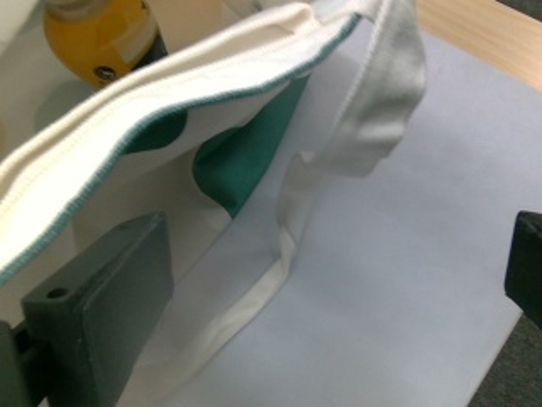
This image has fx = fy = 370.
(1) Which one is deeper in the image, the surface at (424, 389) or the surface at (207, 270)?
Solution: surface at (207, 270)
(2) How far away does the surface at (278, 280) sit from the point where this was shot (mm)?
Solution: 271
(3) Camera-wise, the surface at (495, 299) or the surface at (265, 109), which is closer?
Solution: surface at (495, 299)
